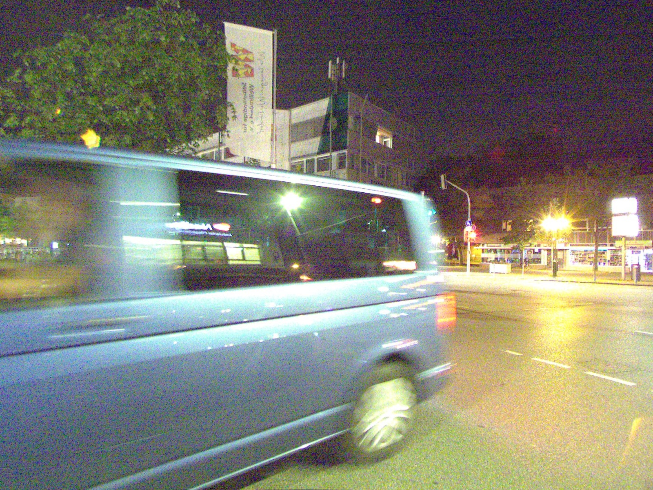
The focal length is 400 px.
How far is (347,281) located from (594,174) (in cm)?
5675

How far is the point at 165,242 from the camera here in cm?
207

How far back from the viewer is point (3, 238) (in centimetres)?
145

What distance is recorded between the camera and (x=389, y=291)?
276cm

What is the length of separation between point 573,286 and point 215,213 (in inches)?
849

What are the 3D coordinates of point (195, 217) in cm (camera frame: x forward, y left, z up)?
(200, 67, 14)

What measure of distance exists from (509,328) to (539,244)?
159 ft

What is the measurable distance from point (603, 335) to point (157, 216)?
8.06 metres

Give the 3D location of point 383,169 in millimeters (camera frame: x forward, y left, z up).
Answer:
(44372, -6172, 7887)

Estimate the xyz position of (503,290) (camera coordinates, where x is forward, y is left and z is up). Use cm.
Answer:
(1640, -702, -177)

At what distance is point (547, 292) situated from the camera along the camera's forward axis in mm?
16062

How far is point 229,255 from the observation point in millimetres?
2085

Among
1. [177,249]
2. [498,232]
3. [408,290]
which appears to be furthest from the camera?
[498,232]

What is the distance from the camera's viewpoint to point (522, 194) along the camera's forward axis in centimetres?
4499

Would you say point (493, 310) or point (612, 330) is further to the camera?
point (493, 310)

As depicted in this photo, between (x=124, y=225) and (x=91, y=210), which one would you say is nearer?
(x=91, y=210)

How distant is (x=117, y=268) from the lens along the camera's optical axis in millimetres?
1965

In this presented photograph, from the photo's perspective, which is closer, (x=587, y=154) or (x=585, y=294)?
(x=585, y=294)

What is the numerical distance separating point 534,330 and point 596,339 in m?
0.99

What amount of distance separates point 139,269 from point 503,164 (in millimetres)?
71323

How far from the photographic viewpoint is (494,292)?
15.5m

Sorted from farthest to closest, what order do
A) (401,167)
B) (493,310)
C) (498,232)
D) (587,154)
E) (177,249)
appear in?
(498,232) > (401,167) > (587,154) > (493,310) > (177,249)

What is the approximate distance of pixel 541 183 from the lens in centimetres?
4287
